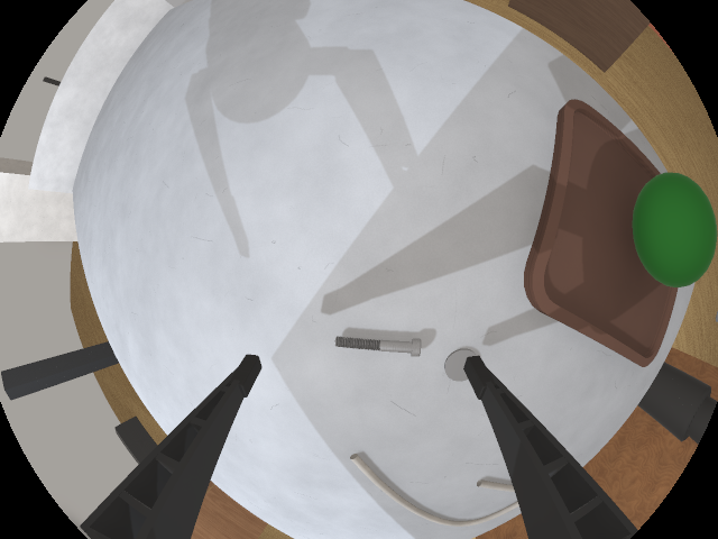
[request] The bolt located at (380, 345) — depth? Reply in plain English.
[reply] The distance between the lens and the bolt located at (380, 345) is 114mm.
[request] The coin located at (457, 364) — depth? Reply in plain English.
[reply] The distance between the lens and the coin located at (457, 364) is 112mm.
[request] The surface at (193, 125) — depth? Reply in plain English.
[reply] The distance between the lens and the surface at (193, 125) is 146mm.
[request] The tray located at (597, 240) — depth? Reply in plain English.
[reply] The distance between the lens and the tray located at (597, 240) is 88mm.
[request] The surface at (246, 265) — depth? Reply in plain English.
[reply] The distance between the lens and the surface at (246, 265) is 137mm.
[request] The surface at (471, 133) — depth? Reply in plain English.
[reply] The distance between the lens and the surface at (471, 133) is 105mm.
